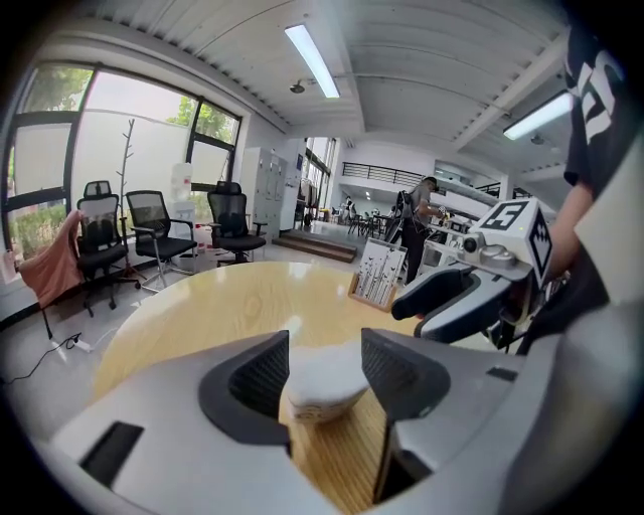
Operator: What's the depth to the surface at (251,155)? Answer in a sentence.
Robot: The surface at (251,155) lies at roughly 232 cm from the camera.
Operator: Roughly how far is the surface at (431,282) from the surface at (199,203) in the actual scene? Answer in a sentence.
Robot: In the real scene, the surface at (431,282) and the surface at (199,203) are separated by 332 cm, point to point.
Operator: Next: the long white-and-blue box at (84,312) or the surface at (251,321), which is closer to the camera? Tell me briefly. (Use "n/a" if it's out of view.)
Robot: n/a
